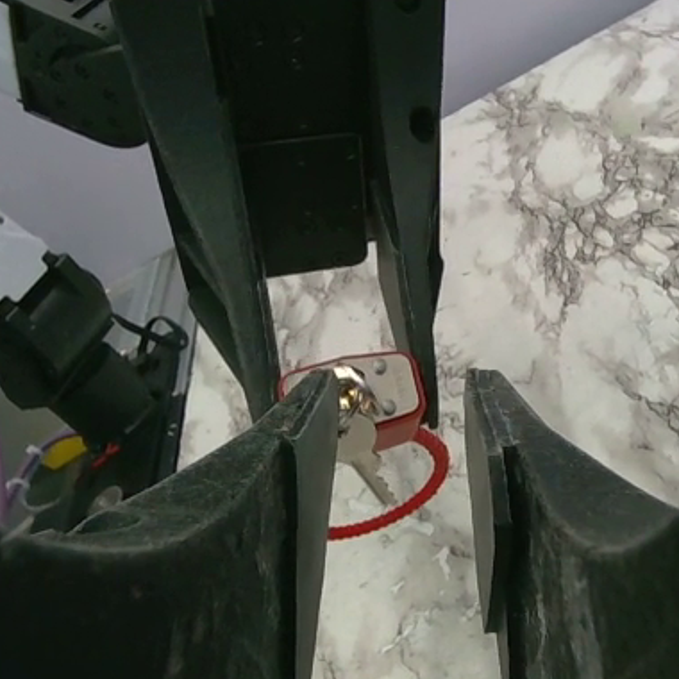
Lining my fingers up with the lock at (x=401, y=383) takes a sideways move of 0.1 centimeters left.
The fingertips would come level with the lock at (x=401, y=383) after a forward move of 1.0 centimeters.
